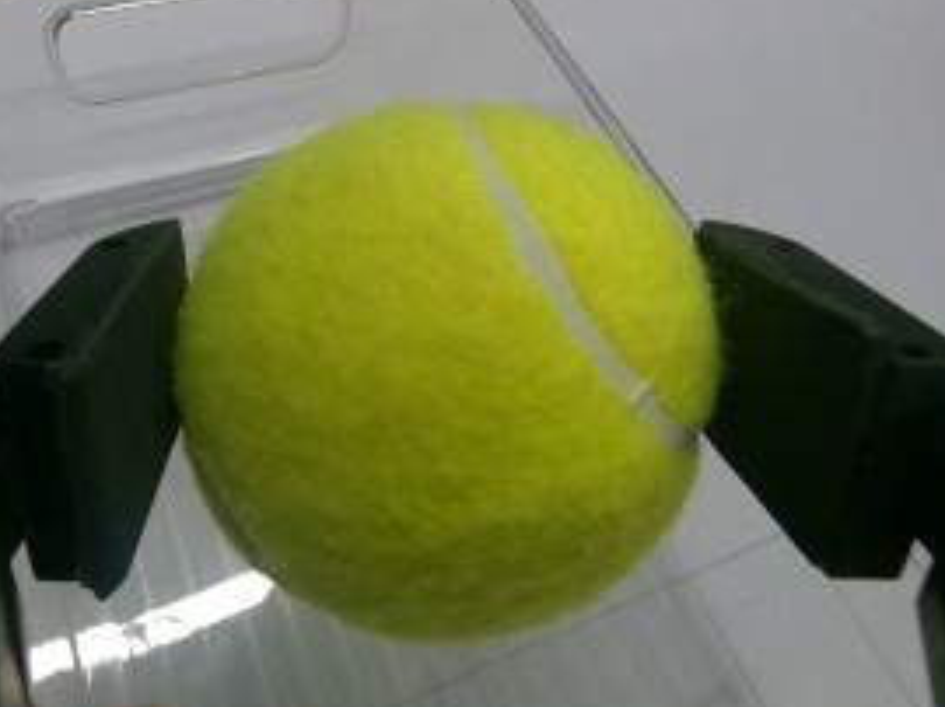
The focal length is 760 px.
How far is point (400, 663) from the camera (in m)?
0.183
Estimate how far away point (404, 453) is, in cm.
8.0
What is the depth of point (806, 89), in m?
0.318
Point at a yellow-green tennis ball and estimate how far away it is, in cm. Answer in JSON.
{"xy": [446, 344], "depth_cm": 7.8}
